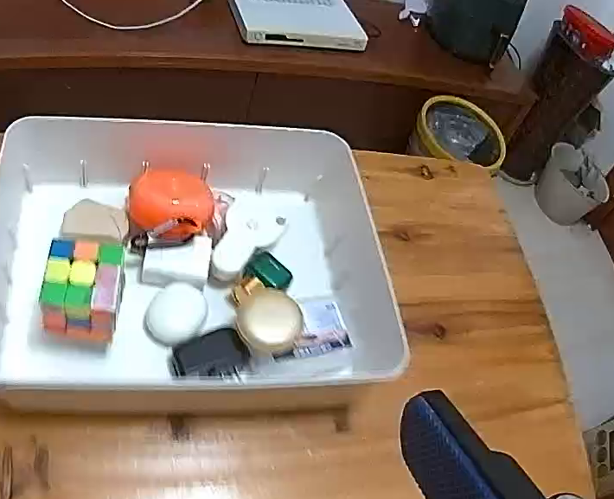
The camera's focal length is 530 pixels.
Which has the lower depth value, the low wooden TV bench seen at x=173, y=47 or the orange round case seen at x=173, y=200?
The orange round case is closest.
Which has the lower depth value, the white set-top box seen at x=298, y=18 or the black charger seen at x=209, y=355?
The black charger is closest.
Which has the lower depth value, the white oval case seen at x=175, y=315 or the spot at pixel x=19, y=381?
The spot at pixel x=19, y=381 is closest.
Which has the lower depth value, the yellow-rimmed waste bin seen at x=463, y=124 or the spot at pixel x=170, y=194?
The spot at pixel x=170, y=194 is closest.
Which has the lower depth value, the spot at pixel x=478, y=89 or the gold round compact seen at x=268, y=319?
The gold round compact seen at x=268, y=319 is closest.
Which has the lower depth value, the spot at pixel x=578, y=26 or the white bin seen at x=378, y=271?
The white bin seen at x=378, y=271 is closest.
